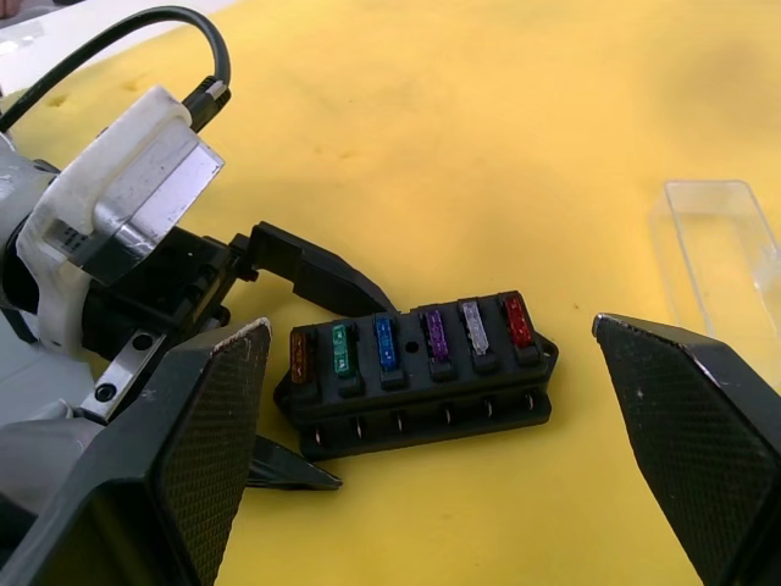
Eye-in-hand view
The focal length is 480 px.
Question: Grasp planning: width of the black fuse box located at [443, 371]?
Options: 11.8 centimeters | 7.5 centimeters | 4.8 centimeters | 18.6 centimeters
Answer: 4.8 centimeters

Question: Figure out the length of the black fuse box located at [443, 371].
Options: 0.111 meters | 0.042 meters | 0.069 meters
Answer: 0.111 meters

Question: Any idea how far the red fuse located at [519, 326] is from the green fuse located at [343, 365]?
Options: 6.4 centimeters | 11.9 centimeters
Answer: 6.4 centimeters

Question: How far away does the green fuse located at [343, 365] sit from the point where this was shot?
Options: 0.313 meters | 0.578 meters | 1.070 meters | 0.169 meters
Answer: 0.169 meters

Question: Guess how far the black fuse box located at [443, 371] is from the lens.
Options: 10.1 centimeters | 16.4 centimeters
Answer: 16.4 centimeters

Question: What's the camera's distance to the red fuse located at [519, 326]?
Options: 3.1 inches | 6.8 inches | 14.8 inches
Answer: 6.8 inches

